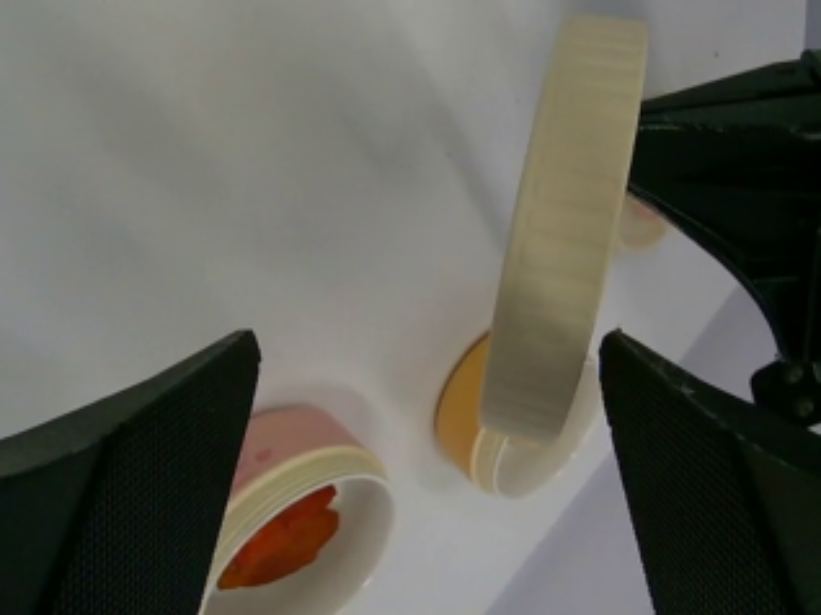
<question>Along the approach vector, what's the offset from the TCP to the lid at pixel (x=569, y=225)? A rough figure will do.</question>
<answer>Looking down the gripper's axis, the fingertips are behind the lid at pixel (x=569, y=225) by 2 cm.</answer>
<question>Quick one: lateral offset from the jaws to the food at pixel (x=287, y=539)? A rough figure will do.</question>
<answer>The left-right offset of the food at pixel (x=287, y=539) with respect to the end effector is 7 cm left.</answer>
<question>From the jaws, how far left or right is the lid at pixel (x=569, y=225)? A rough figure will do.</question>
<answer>The arm's lateral step to align the jaws with the lid at pixel (x=569, y=225) is 3 cm right.</answer>
